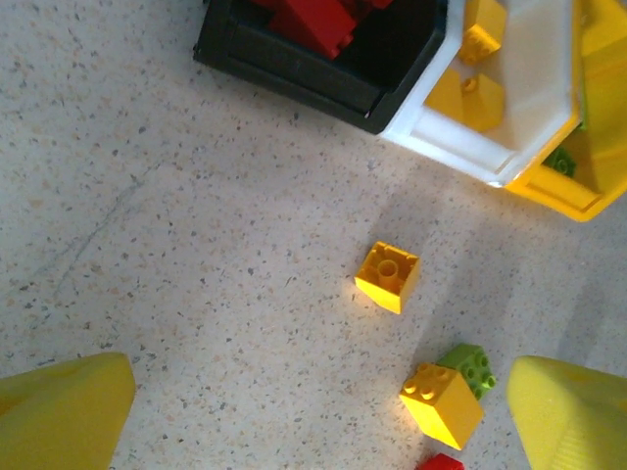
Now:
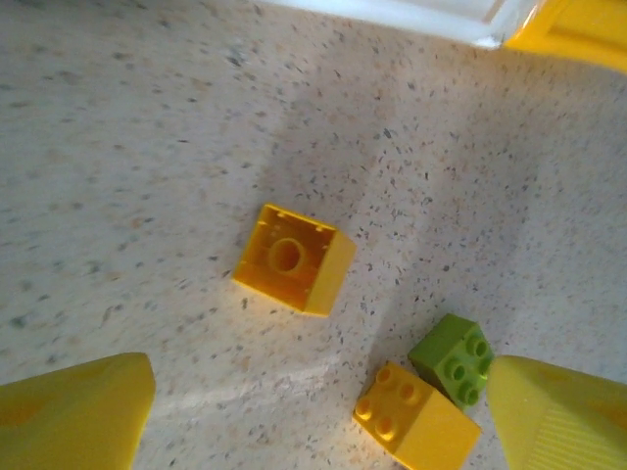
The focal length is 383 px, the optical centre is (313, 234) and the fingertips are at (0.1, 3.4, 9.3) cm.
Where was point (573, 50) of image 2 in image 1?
[541, 199]
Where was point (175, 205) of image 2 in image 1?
[331, 231]
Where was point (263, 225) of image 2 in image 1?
[373, 252]
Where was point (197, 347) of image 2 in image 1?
[325, 315]
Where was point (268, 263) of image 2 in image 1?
[377, 271]
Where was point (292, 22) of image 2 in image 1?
[397, 154]
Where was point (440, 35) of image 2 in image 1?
[470, 175]
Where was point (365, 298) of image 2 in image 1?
[415, 316]
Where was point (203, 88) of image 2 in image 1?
[353, 177]
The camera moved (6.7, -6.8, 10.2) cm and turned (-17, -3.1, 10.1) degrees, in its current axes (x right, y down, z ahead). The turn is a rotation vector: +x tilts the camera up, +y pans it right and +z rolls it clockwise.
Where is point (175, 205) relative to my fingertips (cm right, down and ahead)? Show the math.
Match in image 1: (331, 231)
Lens distortion: small
With the camera's turn undone = (331, 231) rotated by (17, 3.1, -10.1) degrees = (342, 109)
Parallax in x = 342 - 175 = 167 px
Pixels from centre = 342 - 313 = 29 px
Depth = (focal length · move right - pixels from centre · move ahead) / parallax = (383 · 6.7 - 29 · 10.2) / 167 = (2566.1 - 295.8) / 167 = 2270.3 / 167 = 13.6 cm
Right of the camera = (x - centre x) · depth / focal length = (175 - 313) · 13.6 / 383 = -4.9 cm
Down from the camera = (y - centre y) · depth / focal length = (205 - 234) · 13.6 / 383 = -1.0 cm
From the fingertips = (right, down, depth) - fingertips = (-4.9, -1.0, 13.6) - (0.1, 3.4, 9.3) = (-5.0, -4.4, 4.3) cm
Between the fingers? no
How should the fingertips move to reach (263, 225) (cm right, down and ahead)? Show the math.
Match in image 1: (373, 252)
Lens distortion: small
With the camera's turn undone = (373, 252) rotated by (17, 3.1, -10.1) degrees = (389, 123)
Parallax in x = 389 - 263 = 126 px
Pixels from centre = 389 - 313 = 76 px
Depth = (focal length · move right - pixels from centre · move ahead) / parallax = (383 · 6.7 - 76 · 10.2) / 126 = (2566.1 - 775.2) / 126 = 1790.9 / 126 = 14.2 cm
Right of the camera = (x - centre x) · depth / focal length = (263 - 313) · 14.2 / 383 = -1.9 cm
Down from the camera = (y - centre y) · depth / focal length = (225 - 234) · 14.2 / 383 = -0.3 cm
From the fingertips = (right, down, depth) - fingertips = (-1.9, -0.3, 14.2) - (0.1, 3.4, 9.3) = (-2.0, -3.7, 4.9) cm
Between the fingers? no
